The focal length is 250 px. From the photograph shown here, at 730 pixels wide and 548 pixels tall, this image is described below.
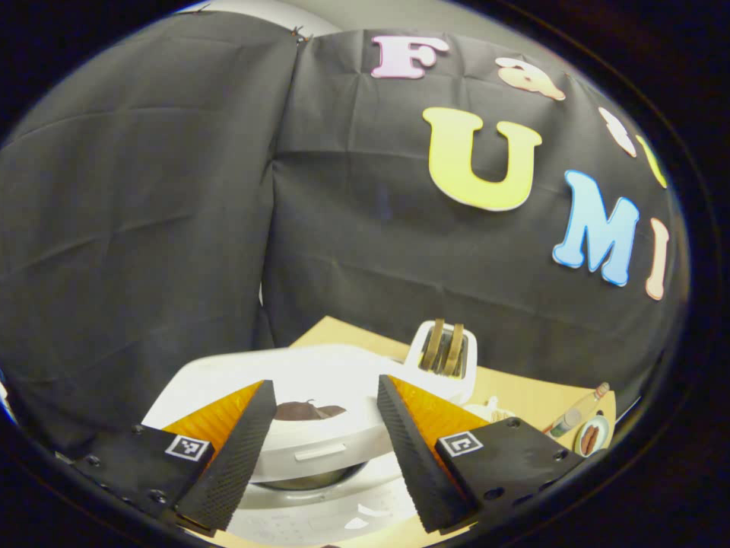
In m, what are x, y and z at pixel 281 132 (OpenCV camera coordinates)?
(-0.256, -0.551, 0.660)

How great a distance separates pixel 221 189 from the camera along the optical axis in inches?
21.42

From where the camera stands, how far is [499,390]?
41.8cm

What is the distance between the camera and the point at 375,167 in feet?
2.005

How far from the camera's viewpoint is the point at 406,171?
58.5cm

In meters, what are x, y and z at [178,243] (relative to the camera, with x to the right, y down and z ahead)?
(-0.468, -0.092, 0.478)

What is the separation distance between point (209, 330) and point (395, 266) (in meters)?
0.609

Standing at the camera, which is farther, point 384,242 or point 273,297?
point 273,297

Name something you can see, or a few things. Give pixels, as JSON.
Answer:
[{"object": "open white rice cooker", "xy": [320, 425]}]

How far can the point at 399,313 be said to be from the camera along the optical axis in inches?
28.02

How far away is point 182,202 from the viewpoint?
454 mm

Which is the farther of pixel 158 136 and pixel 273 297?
pixel 273 297

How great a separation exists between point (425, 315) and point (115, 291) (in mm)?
832

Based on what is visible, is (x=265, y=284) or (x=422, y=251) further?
(x=265, y=284)

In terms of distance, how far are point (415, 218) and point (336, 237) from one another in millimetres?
245

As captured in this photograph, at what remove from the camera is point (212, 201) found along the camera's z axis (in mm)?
532

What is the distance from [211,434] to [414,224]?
634 mm

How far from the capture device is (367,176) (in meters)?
0.627
